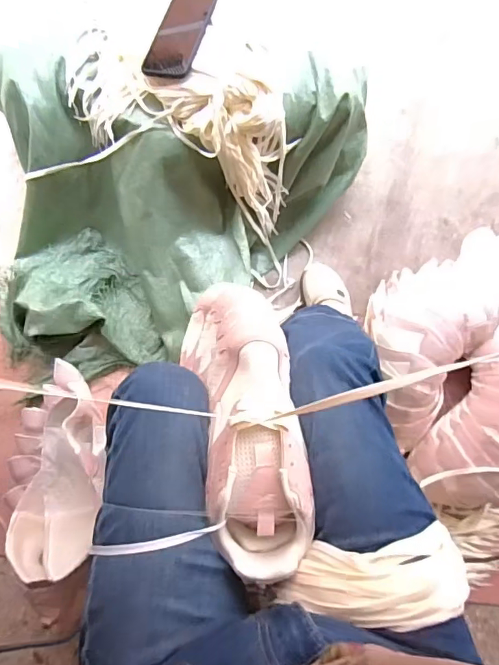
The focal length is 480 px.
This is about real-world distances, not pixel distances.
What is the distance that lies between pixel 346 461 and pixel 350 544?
2.88 inches

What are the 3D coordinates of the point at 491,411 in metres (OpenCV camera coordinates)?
(0.395, 0.130, 0.801)

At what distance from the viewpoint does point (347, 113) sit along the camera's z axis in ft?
2.858

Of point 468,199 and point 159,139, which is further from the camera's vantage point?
point 468,199

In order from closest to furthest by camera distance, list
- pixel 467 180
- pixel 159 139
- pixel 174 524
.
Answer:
1. pixel 174 524
2. pixel 159 139
3. pixel 467 180

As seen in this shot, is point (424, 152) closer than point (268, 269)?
No

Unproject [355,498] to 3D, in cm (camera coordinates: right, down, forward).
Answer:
(9.8, 15.4, 44.8)

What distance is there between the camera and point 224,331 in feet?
1.658

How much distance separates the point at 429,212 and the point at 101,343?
2.520 ft

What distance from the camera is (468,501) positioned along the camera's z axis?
811 mm

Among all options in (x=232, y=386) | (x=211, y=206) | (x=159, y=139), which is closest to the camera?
(x=232, y=386)

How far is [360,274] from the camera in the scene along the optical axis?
3.422 feet

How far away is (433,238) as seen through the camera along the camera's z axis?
3.525 feet

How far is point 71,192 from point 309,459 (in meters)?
0.712

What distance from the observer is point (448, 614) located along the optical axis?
1.360 ft

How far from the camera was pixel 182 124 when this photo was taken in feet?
2.618

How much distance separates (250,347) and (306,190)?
58.0cm

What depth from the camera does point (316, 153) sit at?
2.980ft

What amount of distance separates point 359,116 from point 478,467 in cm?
65.4

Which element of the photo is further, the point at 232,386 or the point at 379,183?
the point at 379,183

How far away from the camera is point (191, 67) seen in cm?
76.1

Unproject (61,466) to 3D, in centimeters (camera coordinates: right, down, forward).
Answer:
(-24.8, 17.7, 62.3)

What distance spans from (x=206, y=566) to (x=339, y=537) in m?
0.124
